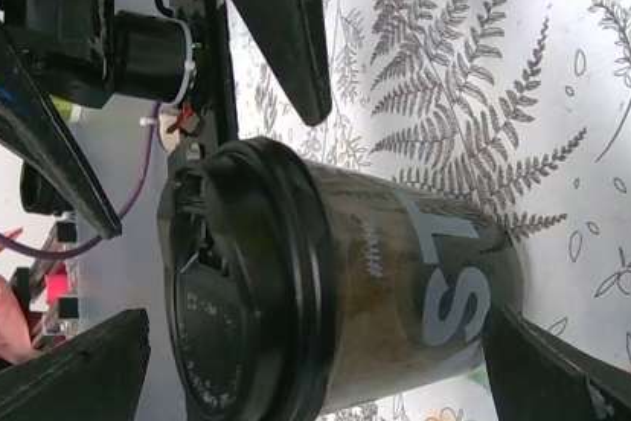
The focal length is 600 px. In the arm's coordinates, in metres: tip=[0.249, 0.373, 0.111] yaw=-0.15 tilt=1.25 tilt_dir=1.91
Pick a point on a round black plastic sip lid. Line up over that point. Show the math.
Round black plastic sip lid: at (246, 237)
Where the gripper would land: (316, 321)
Error right in the picture ≈ -0.004 m
Error up in the picture ≈ 0.021 m
Picture right, in the arm's axes = (cos(yaw), sin(yaw)) = (cos(-0.15), sin(-0.15)) = (0.989, -0.149)
Picture up, in the arm's axes = (-sin(yaw), cos(yaw)) = (0.149, 0.989)
Move = error right × picture right + error up × picture up = -0.004 × (0.989, -0.149) + 0.021 × (0.149, 0.989) = (-0.001, 0.021) m
New position = tip + move = (0.249, 0.373) + (-0.001, 0.021) = (0.248, 0.394) m
Length of the move = √((-0.001)² + 0.021²) = 0.021 m
Lined up to begin with (within 0.02 m)? 0.021 ≥ 0.02, so no
